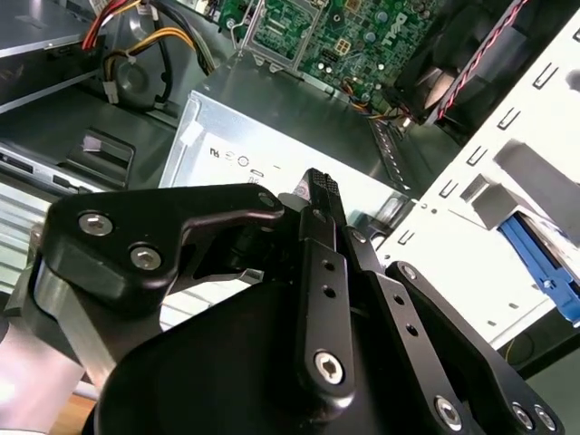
Q: Depth of the spot at pixel (x=140, y=59) from the viewer? No need to be exact.
A: 32 centimetres
Q: i need the depth for the spot at pixel (x=37, y=48)
No need to be exact.
A: 23 centimetres
Q: camera to the spot at pixel (x=298, y=351) distance pls
No need to be exact.
A: 6 centimetres
Q: Measure how far the spot at pixel (x=298, y=16) and the spot at pixel (x=37, y=48) are from each other. No need to be exact.
A: 19 centimetres
Q: Checking: how far is the spot at pixel (x=449, y=25) from my camera right now? No need to be exact.
A: 22 centimetres
Q: How far from the camera would you say the spot at pixel (x=298, y=16) is? No need to be exact.
A: 29 centimetres
Q: From the camera, how far is the spot at pixel (x=535, y=342)? No need to be exact.
A: 168 centimetres
Q: what's the real distance the spot at pixel (x=449, y=25) to the spot at pixel (x=298, y=351)
No need to be exact.
A: 23 centimetres
